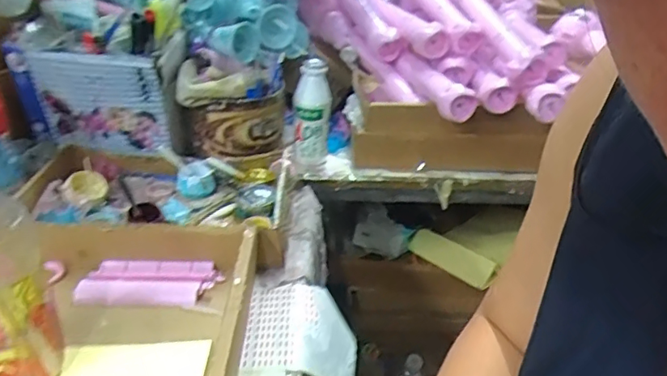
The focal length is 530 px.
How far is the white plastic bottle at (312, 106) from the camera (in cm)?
74.8
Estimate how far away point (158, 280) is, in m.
0.511
